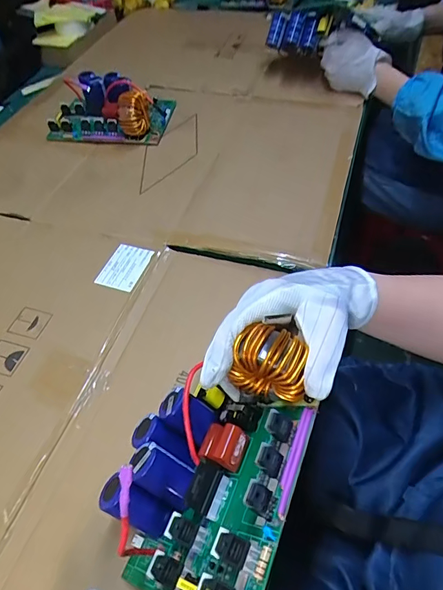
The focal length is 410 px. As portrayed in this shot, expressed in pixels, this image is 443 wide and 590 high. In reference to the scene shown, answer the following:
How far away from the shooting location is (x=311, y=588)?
394 millimetres

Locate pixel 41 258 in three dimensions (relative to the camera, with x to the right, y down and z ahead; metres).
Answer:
(-0.228, -0.046, 0.522)

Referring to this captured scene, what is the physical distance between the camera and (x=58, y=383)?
1.368ft

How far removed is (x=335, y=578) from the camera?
0.399m

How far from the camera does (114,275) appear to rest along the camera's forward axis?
500mm

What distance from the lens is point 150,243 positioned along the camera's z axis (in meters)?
0.532

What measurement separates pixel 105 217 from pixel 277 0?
72.2 centimetres

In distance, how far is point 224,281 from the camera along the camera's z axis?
0.490 metres

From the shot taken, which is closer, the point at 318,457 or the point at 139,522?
the point at 139,522

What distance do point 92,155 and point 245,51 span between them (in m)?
0.416

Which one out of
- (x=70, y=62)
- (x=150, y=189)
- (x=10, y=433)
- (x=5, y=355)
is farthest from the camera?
(x=70, y=62)

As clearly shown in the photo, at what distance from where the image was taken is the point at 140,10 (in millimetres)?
1010

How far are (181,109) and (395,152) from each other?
16.02 inches

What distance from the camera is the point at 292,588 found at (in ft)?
1.289

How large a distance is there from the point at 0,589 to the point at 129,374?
19.2 centimetres

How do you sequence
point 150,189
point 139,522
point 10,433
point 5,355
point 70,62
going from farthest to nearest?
point 70,62, point 150,189, point 5,355, point 10,433, point 139,522

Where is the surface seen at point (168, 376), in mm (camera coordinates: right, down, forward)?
(-54, 82, 418)

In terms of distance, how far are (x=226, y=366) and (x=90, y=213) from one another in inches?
15.36

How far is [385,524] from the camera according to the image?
0.396m

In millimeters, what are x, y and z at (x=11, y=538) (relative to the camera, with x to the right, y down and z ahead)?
(-169, 196, 332)

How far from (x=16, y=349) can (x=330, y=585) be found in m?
0.396

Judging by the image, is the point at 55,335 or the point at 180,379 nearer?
the point at 180,379

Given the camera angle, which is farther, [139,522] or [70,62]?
[70,62]
